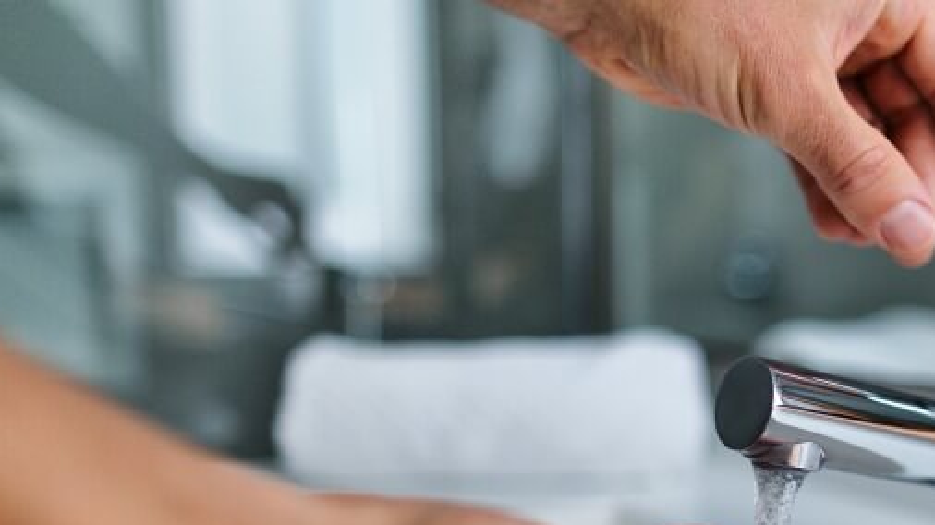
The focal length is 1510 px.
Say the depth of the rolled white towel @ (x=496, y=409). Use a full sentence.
The distance from the camera to the rolled white towel @ (x=496, y=409) comes out to 1.11 metres.
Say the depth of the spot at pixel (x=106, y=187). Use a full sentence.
The distance from the camera to the spot at pixel (x=106, y=187) comes out to 1.23 metres.
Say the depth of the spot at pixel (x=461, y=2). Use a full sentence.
The distance from the camera to the spot at pixel (x=461, y=2) comes out to 1.38 metres.
